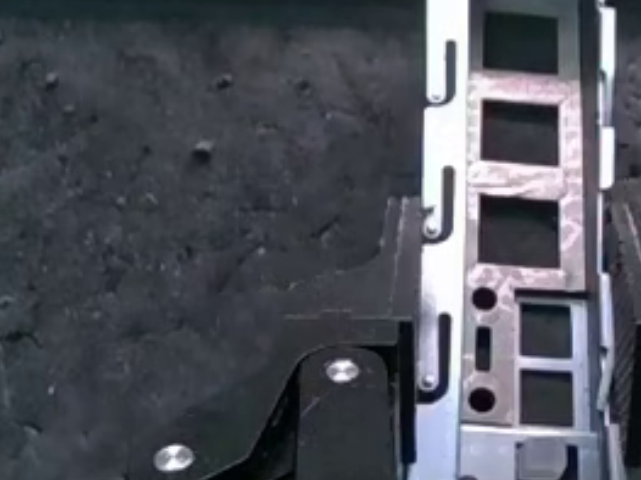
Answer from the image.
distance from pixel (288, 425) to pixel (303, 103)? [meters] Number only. 0.095
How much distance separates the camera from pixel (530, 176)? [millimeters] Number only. 171
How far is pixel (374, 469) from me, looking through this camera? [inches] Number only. 4.0
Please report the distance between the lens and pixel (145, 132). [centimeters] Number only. 19.5
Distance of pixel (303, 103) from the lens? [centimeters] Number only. 19.9
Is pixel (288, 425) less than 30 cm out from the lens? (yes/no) yes
